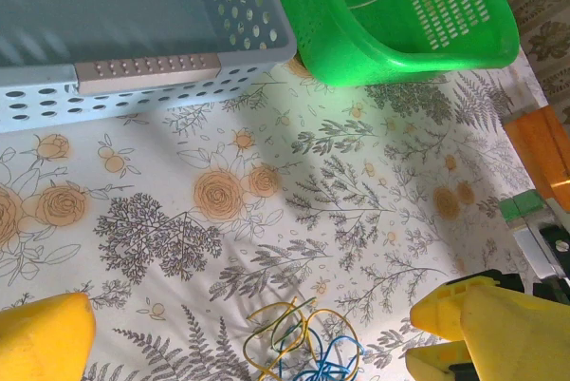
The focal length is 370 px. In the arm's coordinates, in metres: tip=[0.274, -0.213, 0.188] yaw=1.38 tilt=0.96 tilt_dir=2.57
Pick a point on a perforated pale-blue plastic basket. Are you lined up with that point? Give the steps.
Perforated pale-blue plastic basket: pixel (82, 32)
Where the gripper would land, going straight down: (150, 324)
Error right in the picture ≈ -0.076 m
Error up in the picture ≈ 0.199 m
Picture right, in the arm's axes = (cos(yaw), sin(yaw)) = (cos(1.38), sin(1.38)) = (0.190, 0.982)
Picture up, in the arm's axes = (-sin(yaw), cos(yaw)) = (-0.982, 0.190)
Move = error right · picture right + error up · picture up = -0.076 · (0.190, 0.982) + 0.199 · (-0.982, 0.190) = (-0.210, -0.037) m
Target = tip + move = (0.274, -0.213) + (-0.210, -0.037) = (0.064, -0.250) m
Distance to move = √((-0.210)² + (-0.037)²) = 0.213 m
Lined up (within 0.02 m)? 0.213 ≥ 0.02, so no
